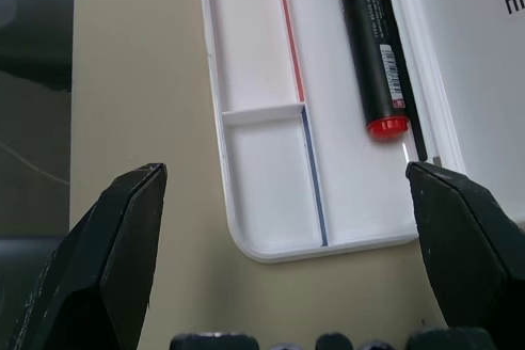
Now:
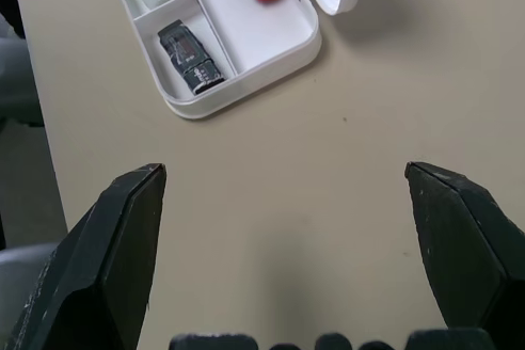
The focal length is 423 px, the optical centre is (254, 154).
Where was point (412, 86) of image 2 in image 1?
hidden
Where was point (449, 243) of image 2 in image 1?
on the gripper
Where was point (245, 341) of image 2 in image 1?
on the gripper
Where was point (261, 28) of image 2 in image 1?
[365, 177]
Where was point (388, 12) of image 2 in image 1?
hidden
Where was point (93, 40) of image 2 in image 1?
[158, 100]
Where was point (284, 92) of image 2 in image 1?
[367, 266]
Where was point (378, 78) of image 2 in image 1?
hidden
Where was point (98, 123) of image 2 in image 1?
hidden
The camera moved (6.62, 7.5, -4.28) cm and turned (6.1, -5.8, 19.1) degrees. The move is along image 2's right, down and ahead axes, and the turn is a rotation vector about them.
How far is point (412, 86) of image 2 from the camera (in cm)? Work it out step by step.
Same point in image 1: hidden, so can't triangulate
Depth ≈ 19.7 cm
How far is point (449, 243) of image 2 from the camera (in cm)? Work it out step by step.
Same point in image 1: it moves with the camera, so can't triangulate
Depth ≈ 9.6 cm
